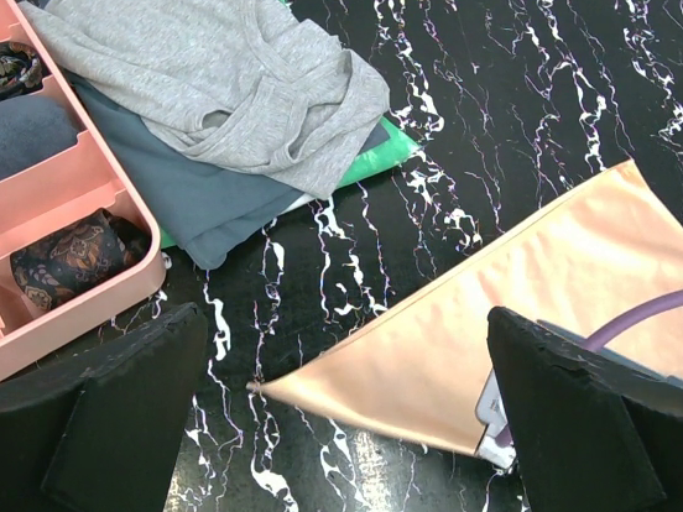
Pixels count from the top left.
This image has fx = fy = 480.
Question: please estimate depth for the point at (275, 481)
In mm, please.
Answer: 377 mm.

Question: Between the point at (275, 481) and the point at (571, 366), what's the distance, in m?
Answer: 0.33 m.

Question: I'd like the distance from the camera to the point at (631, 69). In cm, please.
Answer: 59 cm.

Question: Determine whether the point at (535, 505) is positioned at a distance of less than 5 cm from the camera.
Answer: No.

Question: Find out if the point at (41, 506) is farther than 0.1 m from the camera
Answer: No.

